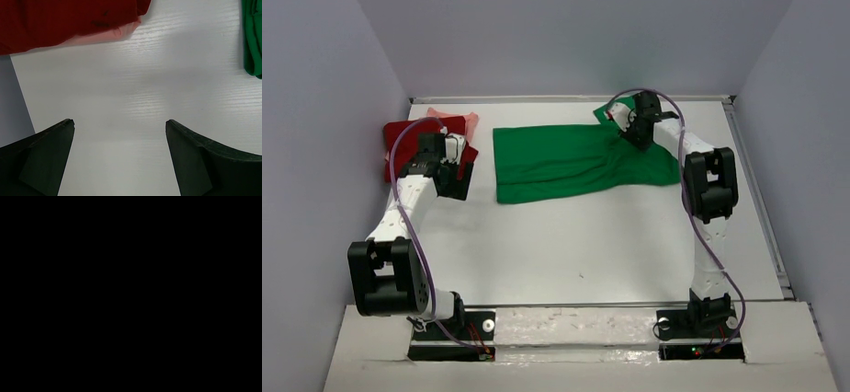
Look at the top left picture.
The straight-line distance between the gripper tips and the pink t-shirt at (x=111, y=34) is 105 mm.
